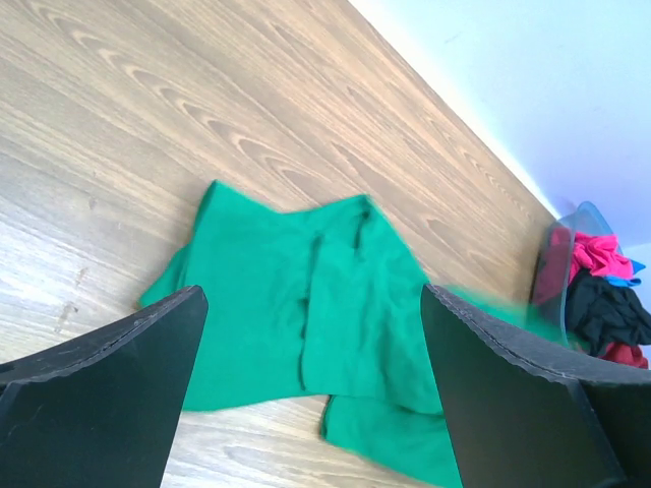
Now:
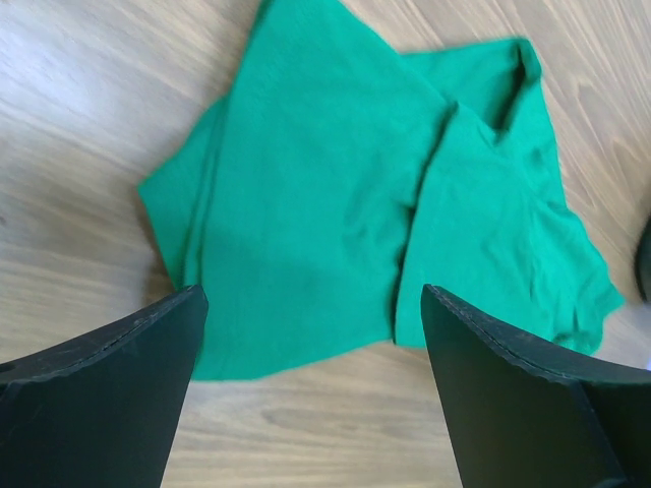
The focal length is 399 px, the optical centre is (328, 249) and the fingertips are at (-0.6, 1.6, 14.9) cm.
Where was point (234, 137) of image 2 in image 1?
[195, 263]
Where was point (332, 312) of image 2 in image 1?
[263, 367]
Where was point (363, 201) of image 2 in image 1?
[275, 297]
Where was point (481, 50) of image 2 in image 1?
[340, 204]
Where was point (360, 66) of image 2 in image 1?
[263, 222]
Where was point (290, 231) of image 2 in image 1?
[232, 314]
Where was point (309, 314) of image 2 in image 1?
[249, 367]
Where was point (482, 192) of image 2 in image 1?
[353, 286]
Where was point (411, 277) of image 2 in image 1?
[311, 345]
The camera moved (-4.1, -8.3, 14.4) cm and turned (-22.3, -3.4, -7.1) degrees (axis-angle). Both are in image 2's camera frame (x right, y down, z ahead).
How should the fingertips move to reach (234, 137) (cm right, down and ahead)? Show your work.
In image 1: (195, 263)
Lens distortion: small
With the camera's turn undone = (195, 263) rotated by (22.3, 3.4, 7.1) degrees = (222, 86)
Parallax in y = 86 − 137 = -51 px
Pixels from centre = 86 − 249 = -163 px
Depth = (focal length × move down − pixels from centre × move ahead) / parallax = (399 × (-8.3) − (-163) × 14.4) / (-51) = (-3311.7 − (-2347.2)) / (-51) = -964.5 / (-51) = 18.9 cm
Right of the camera = (x − centre x) × depth / focal length = (234 − 328) × 18.9 / 399 = -4.5 cm
Down from the camera = (y − centre y) × depth / focal length = (137 − 249) × 18.9 / 399 = -5.3 cm
Offset = (right, down, depth) − fingertips = (-4.5, -5.3, 18.9) − (-0.6, 1.6, 14.9) = (-3.9, -6.9, 4.0) cm
Between the fingers? no
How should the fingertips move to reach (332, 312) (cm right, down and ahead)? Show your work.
In image 1: (263, 367)
Lens distortion: small
With the camera's turn undone = (263, 367) rotated by (22.3, 3.4, 7.1) degrees = (285, 201)
Parallax in y = 201 − 312 = -111 px
Pixels from centre = 201 − 249 = -48 px
Depth = (focal length × move down − pixels from centre × move ahead) / parallax = (399 × (-8.3) − (-48) × 14.4) / (-111) = (-3311.7 − (-691.2)) / (-111) = -2620.5 / (-111) = 23.6 cm
Right of the camera = (x − centre x) × depth / focal length = (332 − 328) × 23.6 / 399 = 0.2 cm
Down from the camera = (y − centre y) × depth / focal length = (312 − 249) × 23.6 / 399 = 3.7 cm
Offset = (right, down, depth) − fingertips = (0.2, 3.7, 23.6) − (-0.6, 1.6, 14.9) = (0.8, 2.1, 8.7) cm
Between the fingers? no
